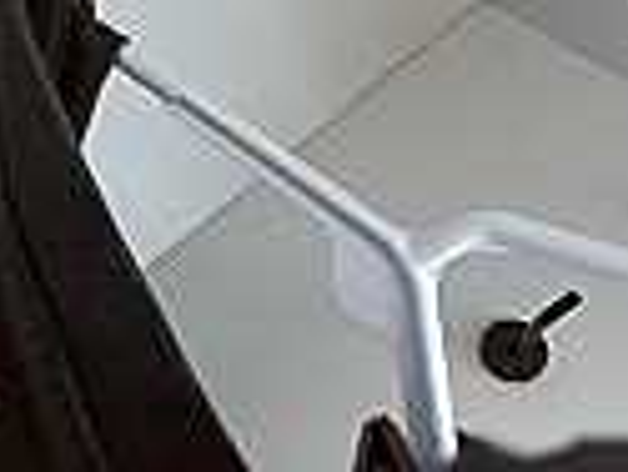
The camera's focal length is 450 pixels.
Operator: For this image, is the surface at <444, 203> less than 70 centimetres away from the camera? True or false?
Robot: true
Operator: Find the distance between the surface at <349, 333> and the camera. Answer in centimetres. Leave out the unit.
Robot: 30.7
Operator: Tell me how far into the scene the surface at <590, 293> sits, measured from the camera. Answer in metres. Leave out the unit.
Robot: 0.290
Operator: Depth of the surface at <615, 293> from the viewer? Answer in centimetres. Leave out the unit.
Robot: 28.8
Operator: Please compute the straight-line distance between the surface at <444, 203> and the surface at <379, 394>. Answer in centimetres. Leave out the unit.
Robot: 13.9
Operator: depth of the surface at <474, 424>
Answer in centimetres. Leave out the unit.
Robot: 27.5
